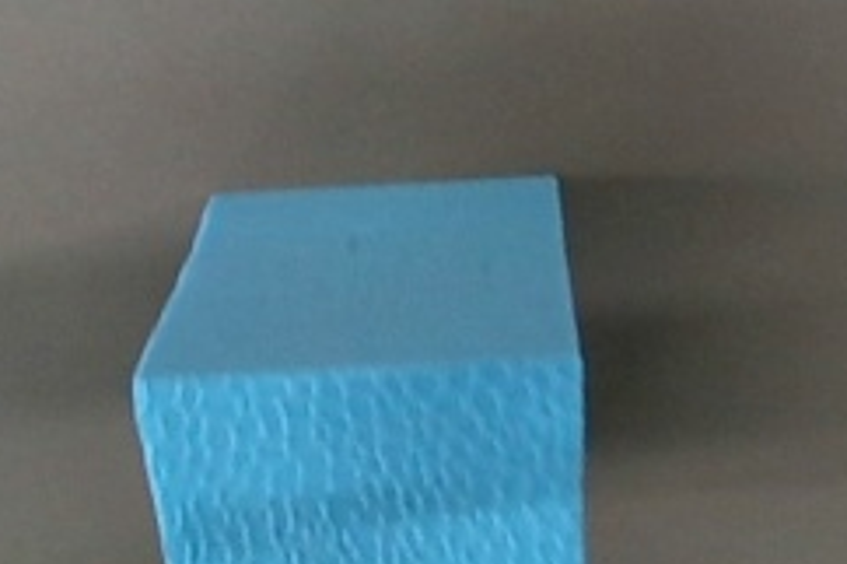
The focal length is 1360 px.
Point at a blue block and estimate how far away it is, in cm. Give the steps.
Pixel: (358, 380)
Endpoints: (149, 472), (582, 449)
Size in the image = sqrt((582 - 149)^2 + (472 - 449)^2) = 434 px
Physical size ≈ 5.6 cm
Depth = focal length * physical size / size in the image = 1360 * 5.6 / 434 = 17.5 cm
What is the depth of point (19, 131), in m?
0.236
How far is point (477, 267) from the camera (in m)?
0.201
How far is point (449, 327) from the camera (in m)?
0.182
